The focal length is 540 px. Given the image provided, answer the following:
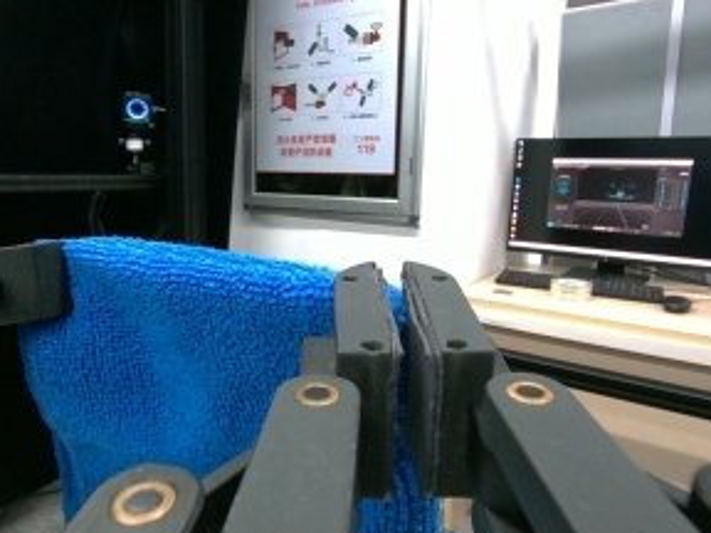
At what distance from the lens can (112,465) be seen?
0.182 metres

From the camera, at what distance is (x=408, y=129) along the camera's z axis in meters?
1.400

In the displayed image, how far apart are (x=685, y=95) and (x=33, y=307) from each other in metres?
1.918

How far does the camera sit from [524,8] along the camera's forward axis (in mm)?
1722

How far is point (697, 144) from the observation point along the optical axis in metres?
1.455

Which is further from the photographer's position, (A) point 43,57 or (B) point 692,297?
(B) point 692,297

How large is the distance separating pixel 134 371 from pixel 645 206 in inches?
64.98

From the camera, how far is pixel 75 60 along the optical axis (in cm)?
133.0

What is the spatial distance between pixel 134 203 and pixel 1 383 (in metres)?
0.604

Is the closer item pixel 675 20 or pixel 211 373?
pixel 211 373

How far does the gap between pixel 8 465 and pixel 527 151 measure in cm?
179.1

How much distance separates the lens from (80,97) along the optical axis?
1352 millimetres

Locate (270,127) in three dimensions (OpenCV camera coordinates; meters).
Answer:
(-0.266, -0.434, 1.668)

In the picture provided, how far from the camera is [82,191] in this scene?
1.388 m

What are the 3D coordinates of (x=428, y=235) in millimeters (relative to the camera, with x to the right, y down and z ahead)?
(192, -82, 1436)

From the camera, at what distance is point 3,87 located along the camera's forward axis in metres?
1.206

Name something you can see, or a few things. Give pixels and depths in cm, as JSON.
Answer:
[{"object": "towel", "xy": [178, 361], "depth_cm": 15.8}]

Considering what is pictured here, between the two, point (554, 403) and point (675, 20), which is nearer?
point (554, 403)
